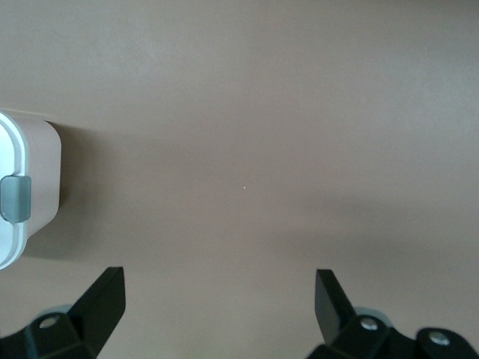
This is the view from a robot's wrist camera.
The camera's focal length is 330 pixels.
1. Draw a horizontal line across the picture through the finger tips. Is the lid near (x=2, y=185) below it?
No.
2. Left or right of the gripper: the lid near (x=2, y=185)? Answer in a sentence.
Relative to the gripper, the lid near (x=2, y=185) is on the left.
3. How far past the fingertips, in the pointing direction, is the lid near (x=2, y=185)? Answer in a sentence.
Depth-wise, along the approach, the lid near (x=2, y=185) lies in front of the fingers by 28.2 cm.
